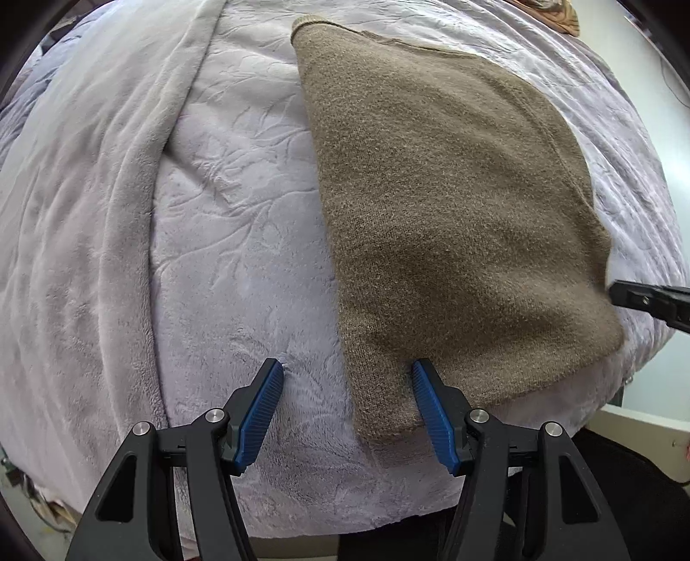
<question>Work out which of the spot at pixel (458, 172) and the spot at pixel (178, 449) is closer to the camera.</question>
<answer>The spot at pixel (178, 449)</answer>
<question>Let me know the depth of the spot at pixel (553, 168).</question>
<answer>5.1 in</answer>
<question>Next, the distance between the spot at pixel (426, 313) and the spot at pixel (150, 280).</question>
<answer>6.3 in</answer>
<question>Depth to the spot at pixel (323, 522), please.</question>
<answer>4.8 in</answer>
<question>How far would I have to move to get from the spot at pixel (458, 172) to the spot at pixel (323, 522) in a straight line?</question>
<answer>8.6 in</answer>
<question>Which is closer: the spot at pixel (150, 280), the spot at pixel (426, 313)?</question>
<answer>The spot at pixel (426, 313)</answer>
